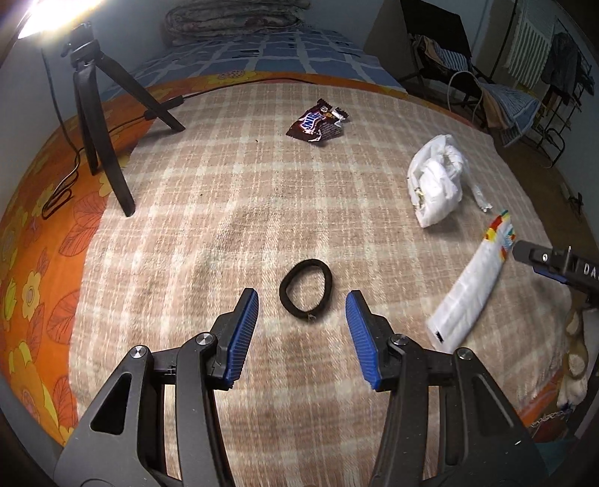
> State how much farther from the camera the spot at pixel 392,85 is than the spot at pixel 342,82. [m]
0.084 m
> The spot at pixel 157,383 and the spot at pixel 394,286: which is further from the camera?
the spot at pixel 394,286
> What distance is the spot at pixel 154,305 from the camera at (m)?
0.140 m
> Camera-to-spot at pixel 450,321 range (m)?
0.138 m
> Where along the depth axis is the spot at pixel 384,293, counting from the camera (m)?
0.162 m
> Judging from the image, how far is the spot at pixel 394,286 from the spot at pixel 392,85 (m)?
0.546 m
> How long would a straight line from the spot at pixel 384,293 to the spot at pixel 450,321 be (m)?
0.059 m
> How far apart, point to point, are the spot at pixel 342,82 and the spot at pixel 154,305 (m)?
0.473 m
